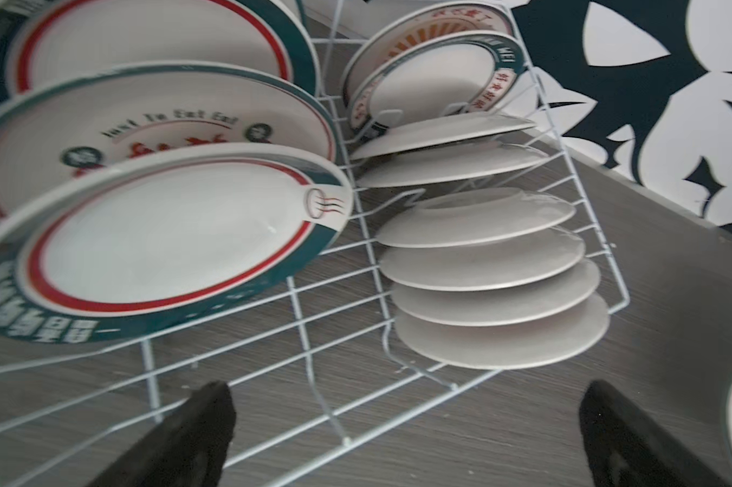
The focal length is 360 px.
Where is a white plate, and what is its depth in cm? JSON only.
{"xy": [542, 341], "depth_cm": 23.9}
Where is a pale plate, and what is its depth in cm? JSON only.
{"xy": [159, 240], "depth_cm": 22.9}
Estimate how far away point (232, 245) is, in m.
0.272
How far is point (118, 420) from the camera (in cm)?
27.0
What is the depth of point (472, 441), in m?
0.363
